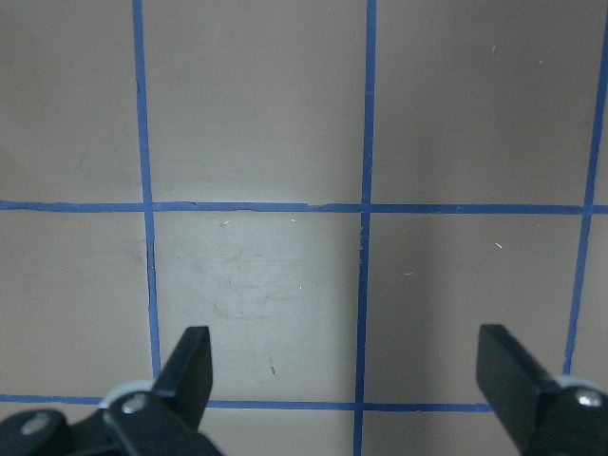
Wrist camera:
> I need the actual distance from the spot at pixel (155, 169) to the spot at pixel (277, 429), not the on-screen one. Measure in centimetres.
34.0 cm
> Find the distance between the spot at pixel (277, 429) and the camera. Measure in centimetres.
54.0 cm
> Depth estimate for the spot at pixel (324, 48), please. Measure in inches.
18.0 in
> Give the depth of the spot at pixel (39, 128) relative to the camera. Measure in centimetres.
47.9 cm
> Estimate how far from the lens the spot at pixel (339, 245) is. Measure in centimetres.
49.7 cm
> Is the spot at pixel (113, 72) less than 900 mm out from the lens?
yes
